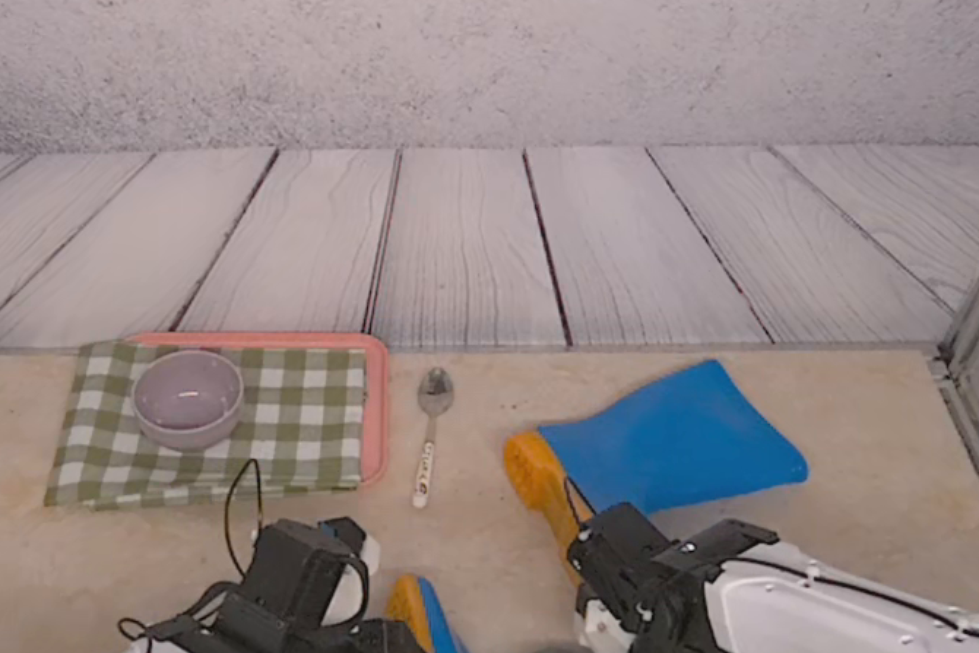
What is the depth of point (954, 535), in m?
1.077
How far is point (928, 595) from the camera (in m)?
1.037
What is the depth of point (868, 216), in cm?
113.9
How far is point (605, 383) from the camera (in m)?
1.206
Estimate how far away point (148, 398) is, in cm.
112.9
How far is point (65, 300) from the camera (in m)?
1.216
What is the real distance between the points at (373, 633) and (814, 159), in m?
0.668
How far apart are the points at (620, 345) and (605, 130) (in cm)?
28.4
